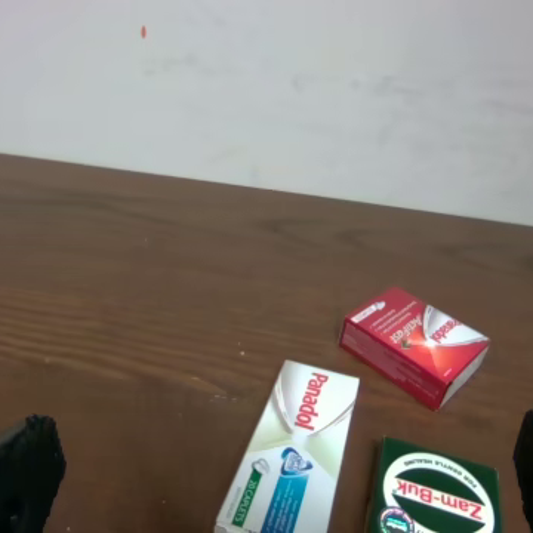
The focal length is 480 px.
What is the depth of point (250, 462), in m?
0.249
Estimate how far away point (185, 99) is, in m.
0.562
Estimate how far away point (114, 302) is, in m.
0.390
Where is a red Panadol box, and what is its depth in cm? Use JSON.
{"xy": [424, 348], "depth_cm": 33.8}
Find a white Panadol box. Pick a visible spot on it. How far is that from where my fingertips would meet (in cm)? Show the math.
Where the fingertips would meet: pixel (272, 438), depth ≈ 9.5 cm
White Panadol box: pixel (279, 502), depth ≈ 23.1 cm
Forward = object depth - fingertip depth = 23.1 - 9.5 = 13.6 cm
Right of the fingertips ≈ 0.2 cm
Down from the fingertips ≈ 8.0 cm
Distance = sqrt(forward^2 + right^2 + down^2) = sqrt(13.6^2 + 0.2^2 + 8.0^2) = 15.8 cm
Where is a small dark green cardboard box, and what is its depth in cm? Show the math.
Location: (433, 487)
Opposite edges: (375, 484), (498, 484)
Span in the image = 498 - 375 = 123 px
Physical span ≈ 6.8 cm
Distance from the camera = focal length * physical span / span in the image = 480 * 6.8 / 123 = 26.5 cm
